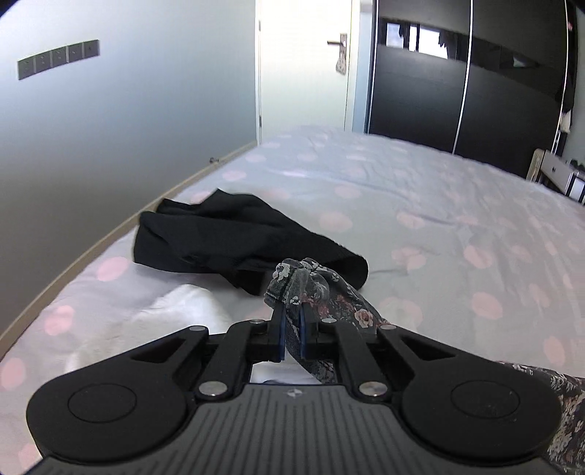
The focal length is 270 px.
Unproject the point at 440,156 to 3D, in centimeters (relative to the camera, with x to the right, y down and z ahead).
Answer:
(62.1, -36.4, 101.2)

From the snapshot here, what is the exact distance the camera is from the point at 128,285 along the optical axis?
37.9 cm

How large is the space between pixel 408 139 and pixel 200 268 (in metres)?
2.108

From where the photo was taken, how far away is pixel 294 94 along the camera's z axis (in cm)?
209.8

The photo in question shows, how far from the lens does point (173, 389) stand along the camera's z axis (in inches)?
2.14

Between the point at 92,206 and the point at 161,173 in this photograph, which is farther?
the point at 161,173

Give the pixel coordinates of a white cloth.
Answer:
(154,322)

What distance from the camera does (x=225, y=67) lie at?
1648 millimetres

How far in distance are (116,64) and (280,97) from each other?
1.516 meters

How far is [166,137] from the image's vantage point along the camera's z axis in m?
1.405

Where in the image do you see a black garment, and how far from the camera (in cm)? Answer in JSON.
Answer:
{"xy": [226, 237], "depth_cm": 37.0}

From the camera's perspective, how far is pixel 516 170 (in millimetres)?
1639

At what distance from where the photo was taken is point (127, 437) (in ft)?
0.117

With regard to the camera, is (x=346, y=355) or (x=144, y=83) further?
(x=144, y=83)

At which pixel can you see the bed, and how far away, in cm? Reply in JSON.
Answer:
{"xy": [457, 205], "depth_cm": 65.1}

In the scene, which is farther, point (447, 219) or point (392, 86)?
point (392, 86)

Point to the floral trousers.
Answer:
(339, 299)

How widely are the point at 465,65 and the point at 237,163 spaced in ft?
6.366

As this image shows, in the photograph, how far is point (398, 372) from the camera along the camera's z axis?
0.231ft

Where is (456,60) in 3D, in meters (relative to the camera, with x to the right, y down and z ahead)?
(1.223, -1.384, 1.446)

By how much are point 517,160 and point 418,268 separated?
6.887ft
